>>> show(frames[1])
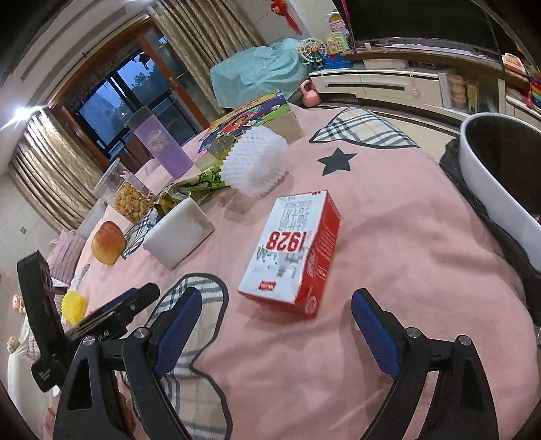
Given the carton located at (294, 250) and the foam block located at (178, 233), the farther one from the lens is the foam block.
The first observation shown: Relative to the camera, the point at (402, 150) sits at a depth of 175 mm.
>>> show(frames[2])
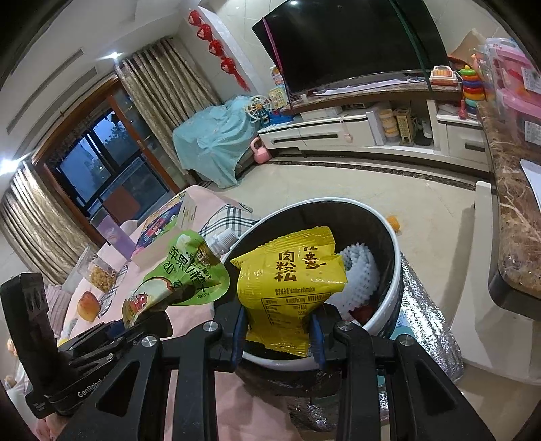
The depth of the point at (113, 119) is 2091 mm.
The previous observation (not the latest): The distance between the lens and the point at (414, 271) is 110 mm.
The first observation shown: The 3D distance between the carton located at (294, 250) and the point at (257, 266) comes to 27 mm.
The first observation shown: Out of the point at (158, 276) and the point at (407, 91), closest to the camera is the point at (158, 276).
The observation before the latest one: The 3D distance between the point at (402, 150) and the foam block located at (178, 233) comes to 259 mm.
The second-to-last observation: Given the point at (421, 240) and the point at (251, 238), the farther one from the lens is the point at (251, 238).
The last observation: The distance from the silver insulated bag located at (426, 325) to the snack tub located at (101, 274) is 878 mm.
